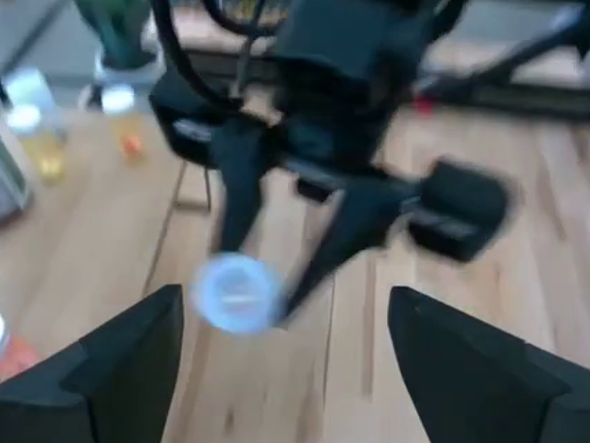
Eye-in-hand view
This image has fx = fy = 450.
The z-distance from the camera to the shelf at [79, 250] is 0.326m.
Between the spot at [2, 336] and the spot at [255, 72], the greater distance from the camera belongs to the spot at [255, 72].
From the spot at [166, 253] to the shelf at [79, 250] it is 0.173m.
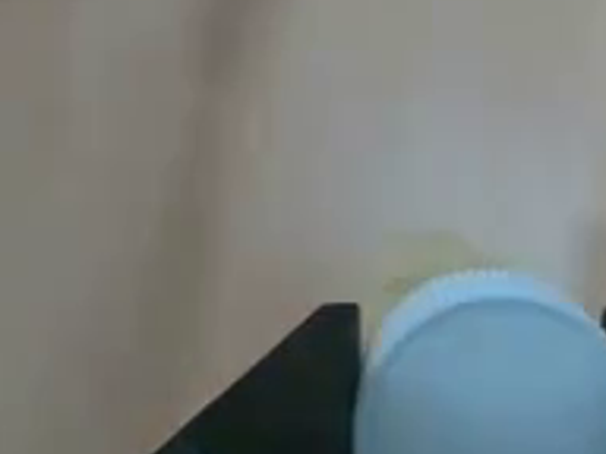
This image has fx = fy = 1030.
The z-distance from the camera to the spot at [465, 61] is 0.266m.
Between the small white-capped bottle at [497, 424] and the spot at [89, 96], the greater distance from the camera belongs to the spot at [89, 96].
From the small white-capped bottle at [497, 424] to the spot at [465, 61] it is 0.190m.
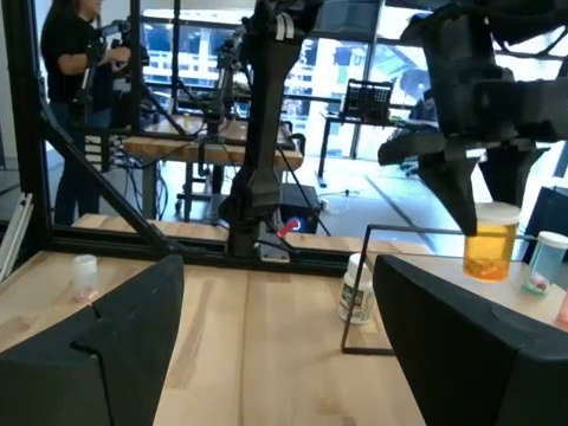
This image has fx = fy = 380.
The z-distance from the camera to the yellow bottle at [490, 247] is 0.363m.
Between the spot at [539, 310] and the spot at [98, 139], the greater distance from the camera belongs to the spot at [98, 139].
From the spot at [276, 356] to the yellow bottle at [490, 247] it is 0.272m.
